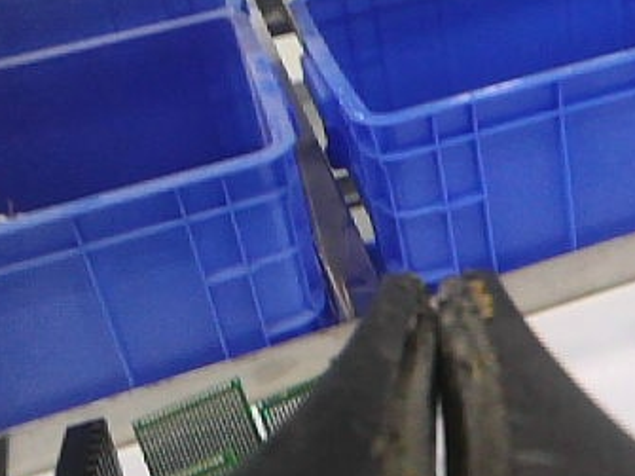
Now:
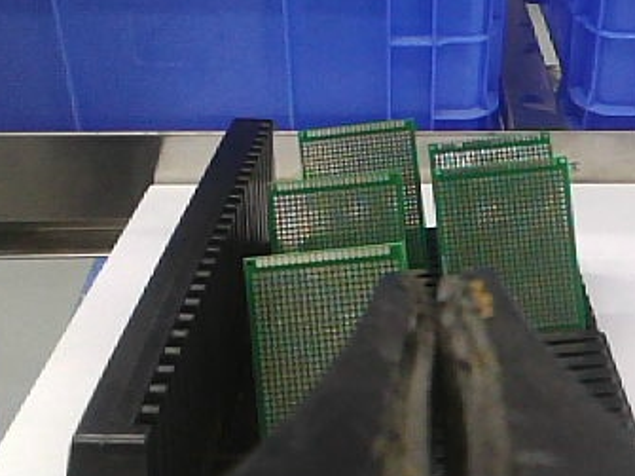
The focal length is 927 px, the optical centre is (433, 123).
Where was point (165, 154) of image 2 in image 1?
[13, 452]
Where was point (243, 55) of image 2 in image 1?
[66, 335]
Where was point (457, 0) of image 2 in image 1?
[260, 224]
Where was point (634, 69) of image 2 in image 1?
[436, 235]
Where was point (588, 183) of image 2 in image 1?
hidden
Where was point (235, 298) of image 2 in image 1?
out of view
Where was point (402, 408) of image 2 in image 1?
on the gripper
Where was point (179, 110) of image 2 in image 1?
[15, 404]
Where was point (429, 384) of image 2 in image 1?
on the gripper
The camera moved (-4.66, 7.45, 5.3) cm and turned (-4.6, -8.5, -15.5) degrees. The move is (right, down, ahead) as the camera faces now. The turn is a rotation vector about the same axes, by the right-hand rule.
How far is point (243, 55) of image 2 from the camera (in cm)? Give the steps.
Match in image 1: (66, 335)
Lens distortion: small
Corrected for the turn = (66, 335) rotated by (4.6, 8.5, 15.5) degrees = (189, 169)
Shift in y = 169 − 55 = 114 px
Pixels from centre = 169 − 123 = 46 px
Depth = (focal length × move down − pixels from centre × move ahead) / shift = (927 × 7.45 − 46 × 5.3) / 114 = (6906.15 − 243.8) / 114 = 6662.35 / 114 = 58.4 cm
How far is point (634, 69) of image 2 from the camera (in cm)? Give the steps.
Match in image 1: (436, 235)
Lens distortion: small
Corrected for the turn = (436, 235) rotated by (4.6, 8.5, 15.5) degrees = (552, 177)
Shift in y = 177 − 69 = 108 px
Pixels from centre = 177 − 123 = 54 px
Depth = (focal length × move down − pixels from centre × move ahead) / shift = (927 × 7.45 − 54 × 5.3) / 108 = (6906.15 − 286.2) / 108 = 6619.95 / 108 = 61.3 cm
